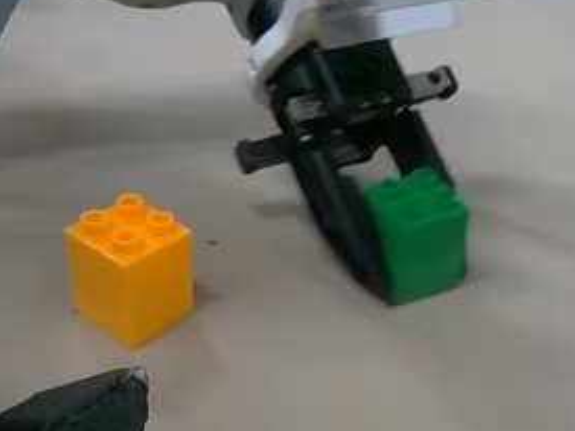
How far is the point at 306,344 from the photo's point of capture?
27.6 centimetres

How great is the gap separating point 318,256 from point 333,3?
92mm

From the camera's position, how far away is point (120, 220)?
0.272 m

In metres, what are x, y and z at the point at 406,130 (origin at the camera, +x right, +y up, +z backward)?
(0.048, 0.034, -0.335)

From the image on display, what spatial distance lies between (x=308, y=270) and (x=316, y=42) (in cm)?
8.2

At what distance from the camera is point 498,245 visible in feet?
1.094

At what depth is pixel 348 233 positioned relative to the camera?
0.298 m

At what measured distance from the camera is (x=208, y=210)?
0.340 metres

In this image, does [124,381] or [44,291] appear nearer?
[124,381]

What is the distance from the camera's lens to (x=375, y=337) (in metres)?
0.280

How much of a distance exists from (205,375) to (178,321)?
28 mm

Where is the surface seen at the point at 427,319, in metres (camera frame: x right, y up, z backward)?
(0.050, -0.037, -0.291)

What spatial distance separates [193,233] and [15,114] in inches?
4.88

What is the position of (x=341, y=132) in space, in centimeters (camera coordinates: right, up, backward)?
(2.1, 3.1, -31.9)

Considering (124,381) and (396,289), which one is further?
(396,289)

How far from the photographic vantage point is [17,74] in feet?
1.418

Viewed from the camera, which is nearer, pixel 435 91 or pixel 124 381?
pixel 124 381

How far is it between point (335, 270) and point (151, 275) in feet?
0.251

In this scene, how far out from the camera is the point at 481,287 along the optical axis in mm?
310

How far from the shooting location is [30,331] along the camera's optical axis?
0.916 ft
